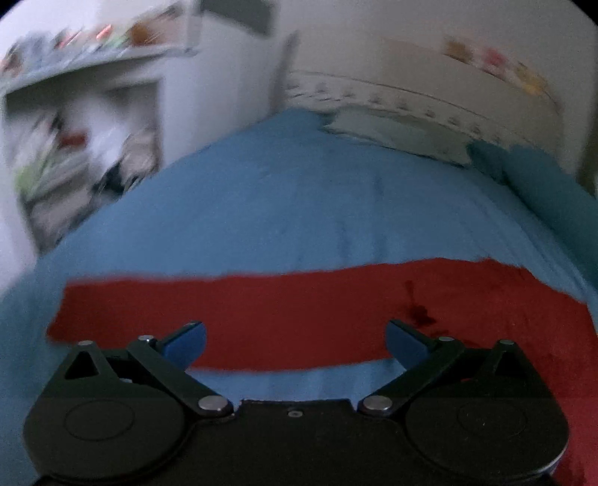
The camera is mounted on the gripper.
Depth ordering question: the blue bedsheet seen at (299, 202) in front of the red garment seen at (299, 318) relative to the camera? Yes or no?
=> no
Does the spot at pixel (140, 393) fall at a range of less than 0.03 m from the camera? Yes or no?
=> no
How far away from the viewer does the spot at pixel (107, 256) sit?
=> 0.294 m
